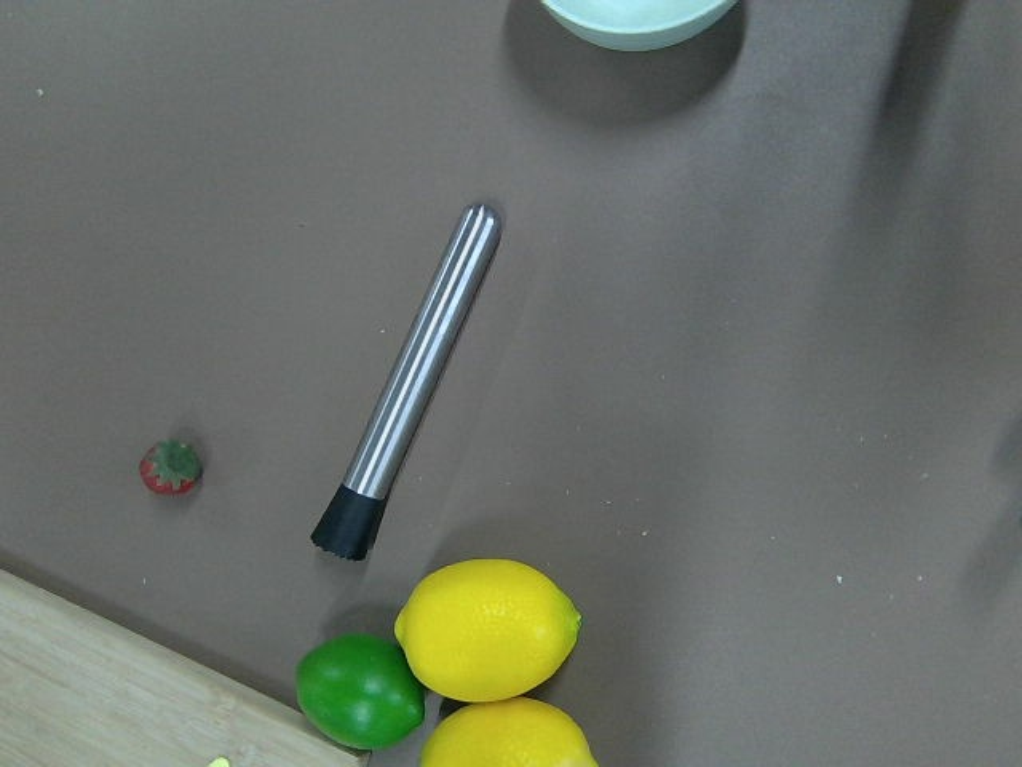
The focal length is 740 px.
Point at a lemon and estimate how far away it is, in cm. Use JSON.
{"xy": [484, 630], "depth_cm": 34.4}
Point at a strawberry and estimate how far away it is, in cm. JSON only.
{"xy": [168, 467], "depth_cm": 42.1}
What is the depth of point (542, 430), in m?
0.404
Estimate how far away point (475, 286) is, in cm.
41.0
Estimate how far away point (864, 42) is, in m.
0.389
